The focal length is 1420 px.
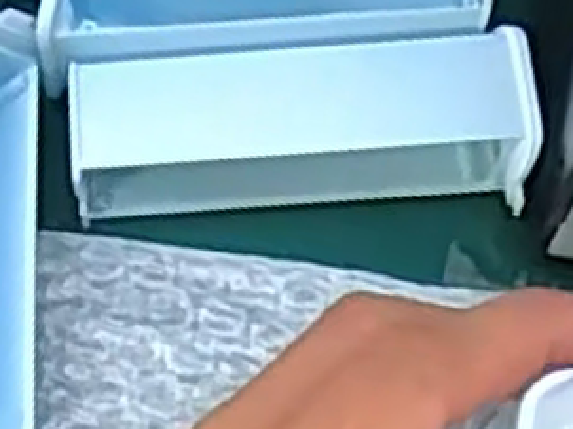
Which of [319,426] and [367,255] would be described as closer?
[319,426]

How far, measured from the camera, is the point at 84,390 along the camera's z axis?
30.5 centimetres

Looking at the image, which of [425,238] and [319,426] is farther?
[425,238]

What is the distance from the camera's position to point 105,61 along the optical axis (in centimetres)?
31.6

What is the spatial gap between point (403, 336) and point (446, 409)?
1.3 centimetres

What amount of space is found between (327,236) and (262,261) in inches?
0.71

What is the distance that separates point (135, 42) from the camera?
0.317 m

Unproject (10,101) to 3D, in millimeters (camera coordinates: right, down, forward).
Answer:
(-62, -26, 317)

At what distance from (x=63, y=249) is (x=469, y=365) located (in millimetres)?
121

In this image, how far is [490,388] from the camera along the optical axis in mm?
235

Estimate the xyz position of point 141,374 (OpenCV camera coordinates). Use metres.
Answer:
(-0.031, 0.035, 0.307)

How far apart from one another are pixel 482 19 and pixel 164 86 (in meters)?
0.073

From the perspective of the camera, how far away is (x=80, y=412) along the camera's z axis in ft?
0.991

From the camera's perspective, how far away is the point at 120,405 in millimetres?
304

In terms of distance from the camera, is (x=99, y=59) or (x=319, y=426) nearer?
(x=319, y=426)

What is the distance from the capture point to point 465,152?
32.9 cm

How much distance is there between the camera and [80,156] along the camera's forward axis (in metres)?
0.303

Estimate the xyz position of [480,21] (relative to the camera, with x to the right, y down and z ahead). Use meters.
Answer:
(0.044, -0.043, 0.323)

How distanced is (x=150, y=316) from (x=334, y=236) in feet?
0.154

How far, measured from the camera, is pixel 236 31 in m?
0.323
